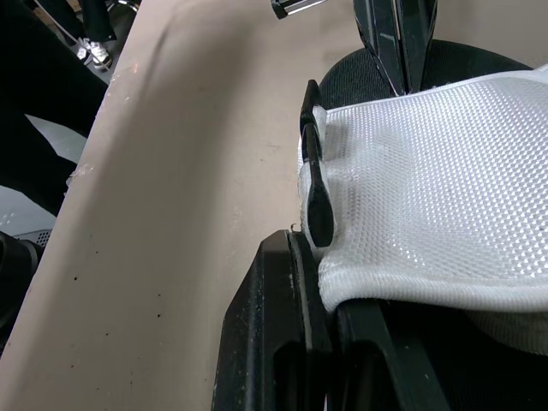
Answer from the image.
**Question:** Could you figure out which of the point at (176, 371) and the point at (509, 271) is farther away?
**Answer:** the point at (176, 371)

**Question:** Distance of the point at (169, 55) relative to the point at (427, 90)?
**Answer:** about 20.7 centimetres

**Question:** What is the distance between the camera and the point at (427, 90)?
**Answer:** about 11.8 centimetres

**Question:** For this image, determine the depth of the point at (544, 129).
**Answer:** about 8.7 centimetres

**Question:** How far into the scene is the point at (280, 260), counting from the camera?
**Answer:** about 6.8 centimetres

